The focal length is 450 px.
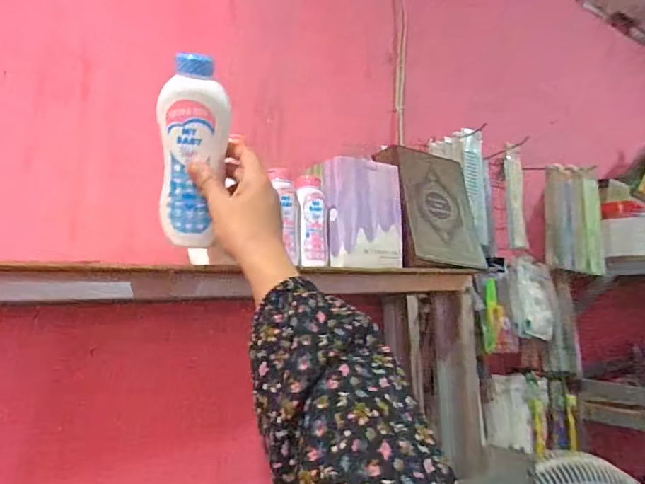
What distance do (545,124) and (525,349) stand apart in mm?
1054

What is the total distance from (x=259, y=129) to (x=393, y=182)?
0.298 m

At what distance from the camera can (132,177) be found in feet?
2.182

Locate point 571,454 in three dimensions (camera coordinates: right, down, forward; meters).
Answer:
(0.519, 0.443, 0.936)

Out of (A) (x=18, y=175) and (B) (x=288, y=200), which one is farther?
(A) (x=18, y=175)

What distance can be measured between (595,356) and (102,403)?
5.972 feet

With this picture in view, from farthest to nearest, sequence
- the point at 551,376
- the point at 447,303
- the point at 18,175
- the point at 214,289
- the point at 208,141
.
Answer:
the point at 551,376 → the point at 447,303 → the point at 18,175 → the point at 214,289 → the point at 208,141

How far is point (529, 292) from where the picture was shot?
100.4cm

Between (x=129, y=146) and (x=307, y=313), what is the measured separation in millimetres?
491

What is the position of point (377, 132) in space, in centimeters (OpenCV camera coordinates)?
(11.9, -23.6, 97.0)

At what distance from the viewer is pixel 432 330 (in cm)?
86.1

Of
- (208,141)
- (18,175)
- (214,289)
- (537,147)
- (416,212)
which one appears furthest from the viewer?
(537,147)

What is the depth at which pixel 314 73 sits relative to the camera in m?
0.875

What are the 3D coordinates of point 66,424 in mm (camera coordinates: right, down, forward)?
(-349, 249, 610)

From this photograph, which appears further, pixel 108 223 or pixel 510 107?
pixel 510 107

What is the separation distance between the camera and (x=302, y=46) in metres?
0.873

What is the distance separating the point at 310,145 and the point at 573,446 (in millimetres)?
937

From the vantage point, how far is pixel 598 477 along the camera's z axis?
893 millimetres

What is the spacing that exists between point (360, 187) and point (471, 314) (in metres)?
0.330

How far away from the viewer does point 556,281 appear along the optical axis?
3.528 ft

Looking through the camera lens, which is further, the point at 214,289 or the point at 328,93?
the point at 328,93

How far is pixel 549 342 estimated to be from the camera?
1.074m

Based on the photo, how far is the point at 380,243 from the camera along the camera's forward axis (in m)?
0.621
